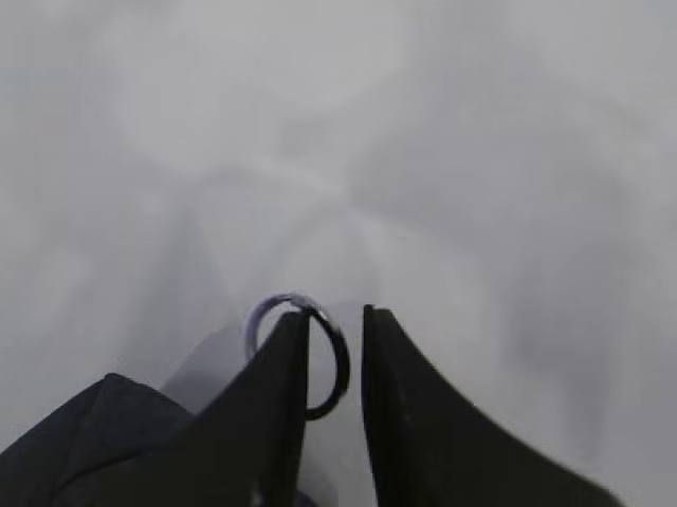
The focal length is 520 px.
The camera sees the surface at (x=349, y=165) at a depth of 0.290 m.
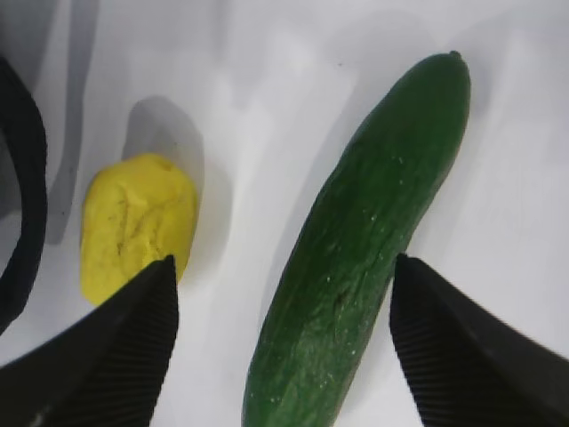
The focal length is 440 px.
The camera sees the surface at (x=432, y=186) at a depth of 0.148 m.
